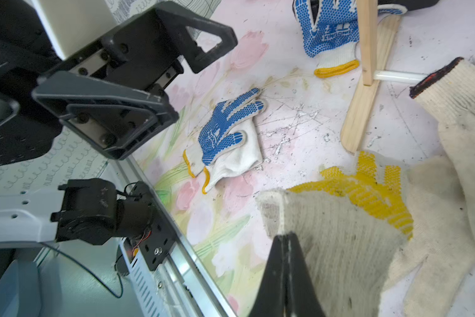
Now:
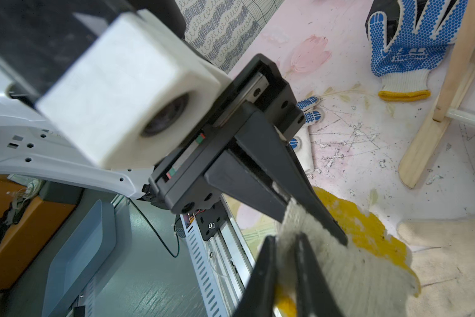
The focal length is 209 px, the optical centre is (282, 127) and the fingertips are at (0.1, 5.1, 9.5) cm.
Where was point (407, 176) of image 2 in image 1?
[349, 143]
